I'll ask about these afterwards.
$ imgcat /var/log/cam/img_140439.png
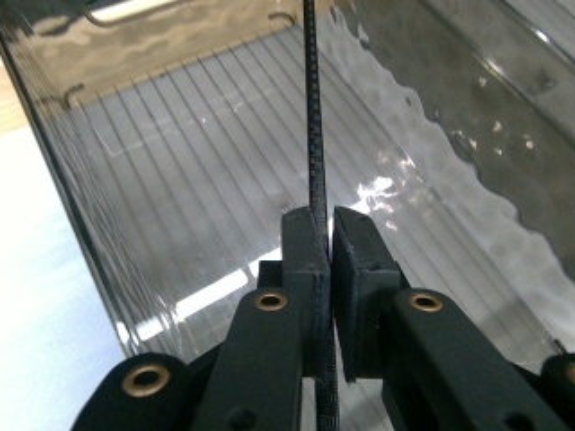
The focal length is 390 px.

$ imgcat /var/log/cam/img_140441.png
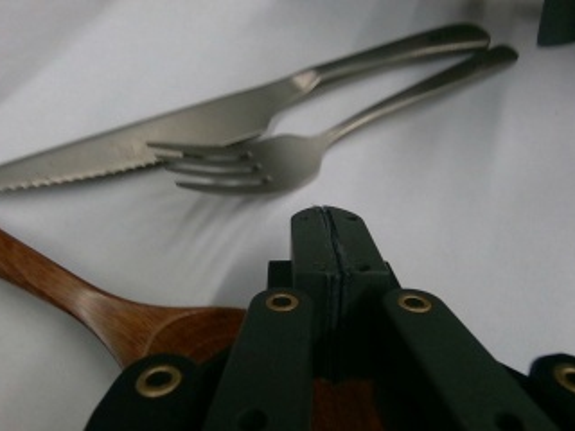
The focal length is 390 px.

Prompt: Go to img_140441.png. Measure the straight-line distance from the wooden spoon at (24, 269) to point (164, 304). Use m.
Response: The vector from the wooden spoon at (24, 269) to point (164, 304) has a length of 0.036 metres.

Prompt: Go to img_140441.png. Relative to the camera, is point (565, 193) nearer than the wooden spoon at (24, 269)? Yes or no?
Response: no

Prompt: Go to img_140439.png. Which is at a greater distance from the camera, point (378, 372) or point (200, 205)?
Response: Ranking point (378, 372) and point (200, 205) by depth, the farther comes out as point (200, 205).

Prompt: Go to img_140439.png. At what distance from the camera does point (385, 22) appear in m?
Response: Relative to the camera, point (385, 22) sits at a depth of 0.181 metres.

